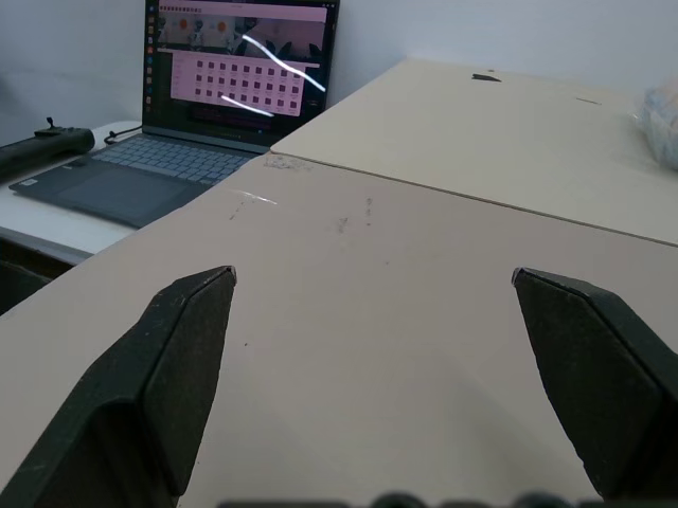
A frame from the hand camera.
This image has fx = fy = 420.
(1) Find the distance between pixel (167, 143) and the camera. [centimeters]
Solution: Roughly 70.3 cm.
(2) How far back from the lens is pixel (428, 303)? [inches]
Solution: Roughly 6.6 in.
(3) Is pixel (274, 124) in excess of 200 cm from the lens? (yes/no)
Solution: No.
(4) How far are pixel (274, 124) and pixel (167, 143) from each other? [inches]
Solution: About 7.5 in, straight-line.
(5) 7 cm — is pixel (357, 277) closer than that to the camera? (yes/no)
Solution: No.
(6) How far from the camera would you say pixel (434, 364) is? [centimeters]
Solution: Pixel (434, 364) sits about 13.8 cm away.
